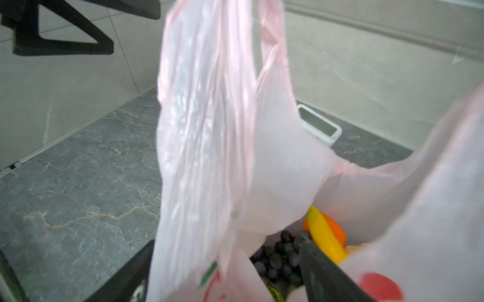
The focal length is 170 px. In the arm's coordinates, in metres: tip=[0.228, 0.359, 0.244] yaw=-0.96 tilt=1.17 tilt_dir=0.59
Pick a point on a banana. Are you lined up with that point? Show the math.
Banana: pixel (324, 235)
Going straight down, the gripper lands at: (221, 285)
Offset right in the picture ≈ 0.141 m
Offset up in the picture ≈ 0.046 m
Picture right, in the arm's axes = (cos(yaw), sin(yaw)) = (cos(-0.96), sin(-0.96)) = (0.574, -0.819)
Picture up, in the arm's axes = (-sin(yaw), cos(yaw)) = (0.819, 0.574)
Move = offset right × picture right + offset up × picture up = 0.141 × (0.574, -0.819) + 0.046 × (0.819, 0.574) = (0.119, -0.089) m
Goal = tip + move = (0.228, 0.359) + (0.119, -0.089) = (0.347, 0.270) m
Length of the move = √(0.119² + (-0.089)²) = 0.149 m
Lined up (within 0.02 m)? 0.149 ≥ 0.02, so no
